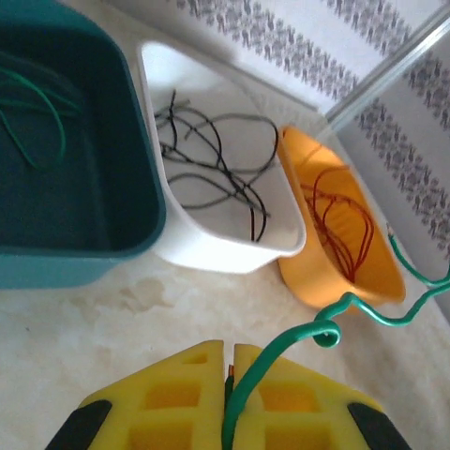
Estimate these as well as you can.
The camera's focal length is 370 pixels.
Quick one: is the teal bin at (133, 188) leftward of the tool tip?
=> Yep
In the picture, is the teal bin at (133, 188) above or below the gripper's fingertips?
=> Above
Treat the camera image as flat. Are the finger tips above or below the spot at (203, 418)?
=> Above
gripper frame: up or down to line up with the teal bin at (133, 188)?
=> Down
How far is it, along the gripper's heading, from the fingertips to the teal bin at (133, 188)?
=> 19 cm
